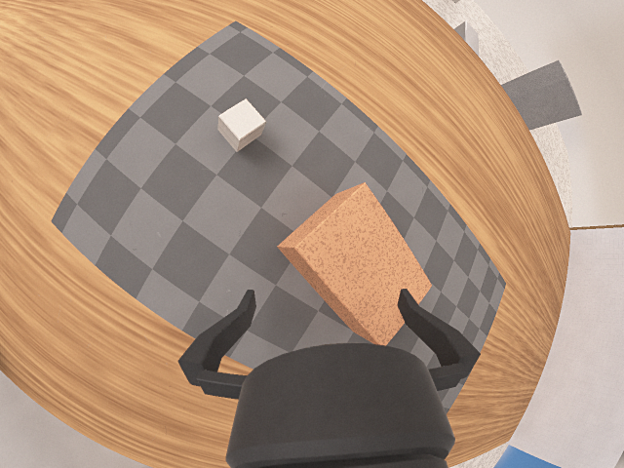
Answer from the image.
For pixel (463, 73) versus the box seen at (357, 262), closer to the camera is the box seen at (357, 262).
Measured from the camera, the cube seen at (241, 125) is 15 cm away.
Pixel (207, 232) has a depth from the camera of 17 cm.
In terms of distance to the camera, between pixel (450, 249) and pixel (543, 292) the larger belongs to pixel (543, 292).
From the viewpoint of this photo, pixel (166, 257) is 15 cm away.
